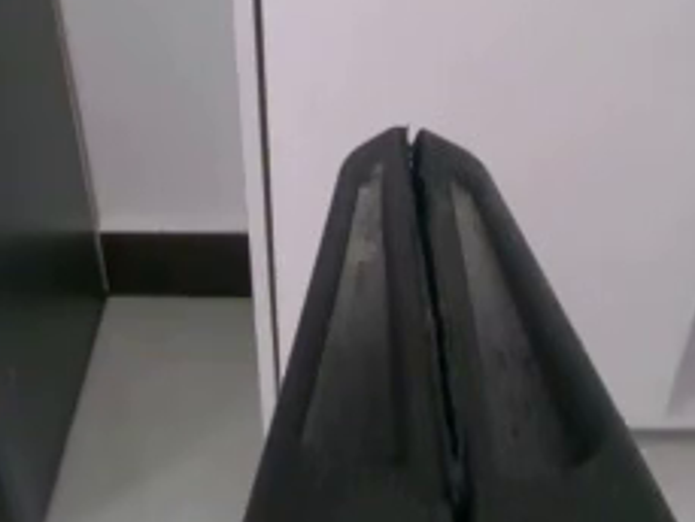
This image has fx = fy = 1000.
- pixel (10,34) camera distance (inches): 27.2
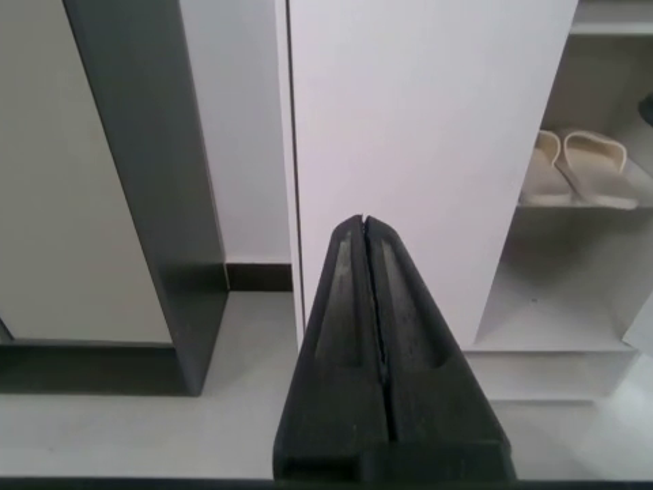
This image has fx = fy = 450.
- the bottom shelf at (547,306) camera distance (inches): 30.7
